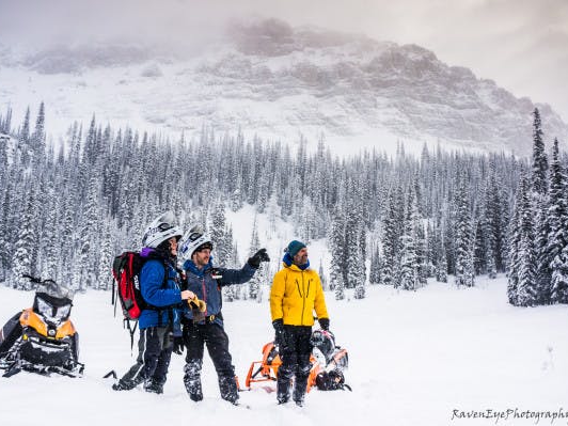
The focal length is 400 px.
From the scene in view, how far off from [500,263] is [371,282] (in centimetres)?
2099

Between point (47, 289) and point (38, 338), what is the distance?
849 mm

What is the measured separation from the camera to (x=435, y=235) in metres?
75.1

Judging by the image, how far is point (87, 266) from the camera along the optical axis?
217ft

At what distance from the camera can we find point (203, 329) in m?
5.63

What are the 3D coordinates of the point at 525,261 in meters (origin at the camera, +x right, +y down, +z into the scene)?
(20.64, 4.11, 34.69)

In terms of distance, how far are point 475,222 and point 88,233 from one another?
221 feet

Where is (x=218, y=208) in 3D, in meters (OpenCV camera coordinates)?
(-11.20, -0.72, 67.42)

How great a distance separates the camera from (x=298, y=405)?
20.8 ft

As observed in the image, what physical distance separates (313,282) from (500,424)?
360 cm

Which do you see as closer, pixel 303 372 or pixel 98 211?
pixel 303 372

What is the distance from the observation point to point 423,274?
61.7 meters

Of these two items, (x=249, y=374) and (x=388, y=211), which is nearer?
(x=249, y=374)

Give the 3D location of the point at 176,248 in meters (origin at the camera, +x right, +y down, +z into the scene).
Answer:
(-1.50, 0.49, 5.52)

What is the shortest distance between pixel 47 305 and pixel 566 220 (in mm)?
34528

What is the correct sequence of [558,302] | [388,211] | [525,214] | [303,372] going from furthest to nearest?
[388,211]
[525,214]
[558,302]
[303,372]

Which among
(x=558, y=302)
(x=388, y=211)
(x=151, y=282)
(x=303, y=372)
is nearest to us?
(x=151, y=282)

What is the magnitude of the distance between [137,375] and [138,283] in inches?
47.1

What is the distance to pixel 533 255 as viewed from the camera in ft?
114

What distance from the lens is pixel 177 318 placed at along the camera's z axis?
5335mm

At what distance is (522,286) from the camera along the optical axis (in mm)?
33565

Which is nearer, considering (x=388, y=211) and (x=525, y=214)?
(x=525, y=214)

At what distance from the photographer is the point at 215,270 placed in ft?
19.4
